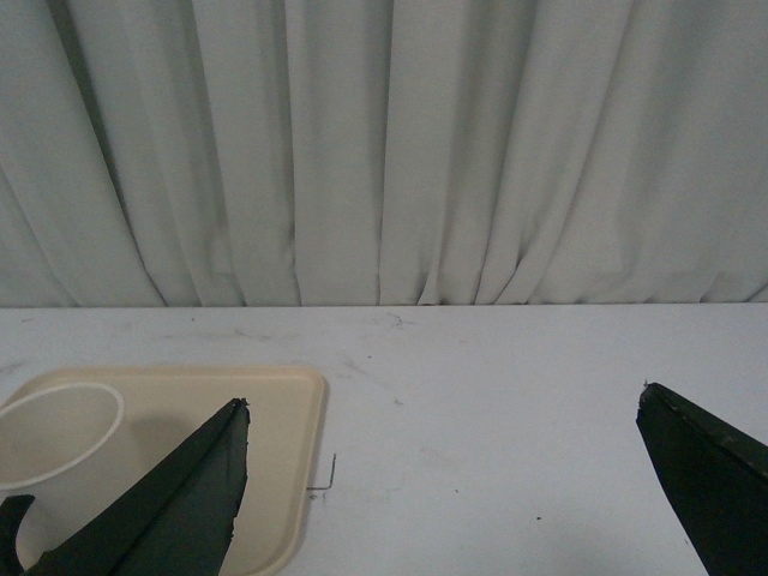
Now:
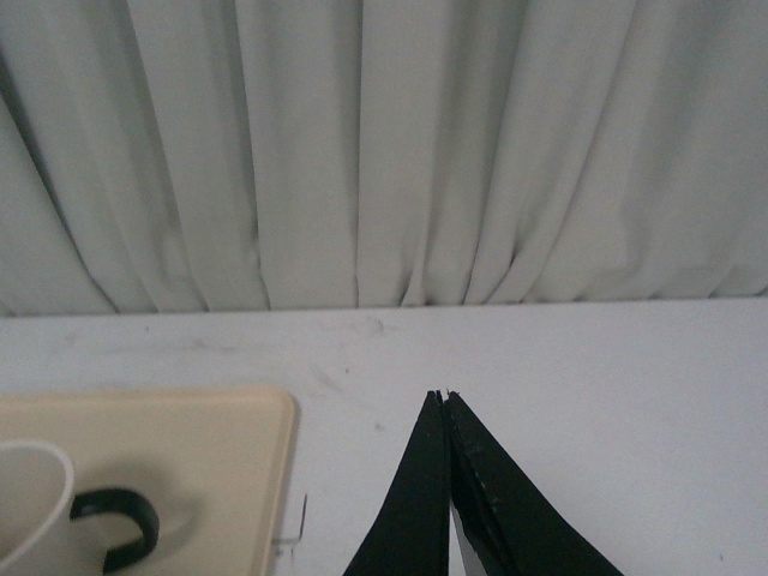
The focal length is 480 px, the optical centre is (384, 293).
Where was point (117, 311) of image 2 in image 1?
[166, 304]
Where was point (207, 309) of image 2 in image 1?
[244, 303]
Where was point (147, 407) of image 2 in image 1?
[195, 382]
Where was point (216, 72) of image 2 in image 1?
[267, 97]
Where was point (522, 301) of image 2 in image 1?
[527, 302]
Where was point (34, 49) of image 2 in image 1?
[121, 79]
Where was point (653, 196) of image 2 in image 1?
[643, 206]
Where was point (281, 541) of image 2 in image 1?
[314, 488]
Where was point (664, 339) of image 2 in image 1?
[656, 336]
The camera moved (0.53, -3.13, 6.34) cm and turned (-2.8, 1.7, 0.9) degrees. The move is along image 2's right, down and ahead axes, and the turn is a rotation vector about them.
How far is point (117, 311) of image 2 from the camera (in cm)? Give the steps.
In image 1: (166, 304)
Lens distortion: small
Without the rotation = (166, 304) rotated by (2.8, -1.7, -0.9) degrees = (149, 284)
Disparity in x = 149 − 117 = 32 px
Pixels from centre = 149 − 384 = -235 px
Depth = (focal length × move right − pixels from centre × move ahead) / disparity = (480 × 0.53 − (-235) × 6.34) / 32 = (254.4 − (-1489.9)) / 32 = 1744.3 / 32 = 54.5 cm
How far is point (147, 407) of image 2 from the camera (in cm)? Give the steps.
In image 1: (195, 382)
Lens distortion: small
Without the rotation = (195, 382) rotated by (2.8, -1.7, -0.9) degrees = (181, 362)
Disparity in y = 362 − 407 = -45 px
Pixels from centre = 362 − 293 = 69 px
Depth = (focal length × move down − pixels from centre × move ahead) / disparity = (480 × (-3.13) − 69 × 6.34) / (-45) = (-1502.4 − 437.46) / (-45) = -1939.86 / (-45) = 43.1 cm
